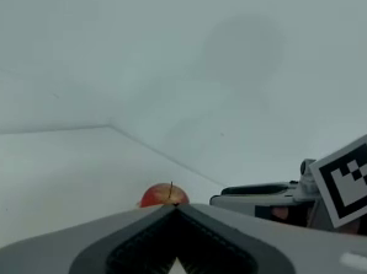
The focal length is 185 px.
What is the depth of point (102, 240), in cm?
6.6
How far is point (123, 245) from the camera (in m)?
0.06
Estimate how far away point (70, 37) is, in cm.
41.6
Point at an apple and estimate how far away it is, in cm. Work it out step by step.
Position in the image: (164, 195)
Endpoints: (143, 196), (185, 192)
Apparent size = sqrt((185 - 143)^2 + (196 - 192)^2) = 42 px
Real size ≈ 6.6 cm
Distance = focal length * real size / apparent size = 185 * 6.6 / 42 = 29.1 cm
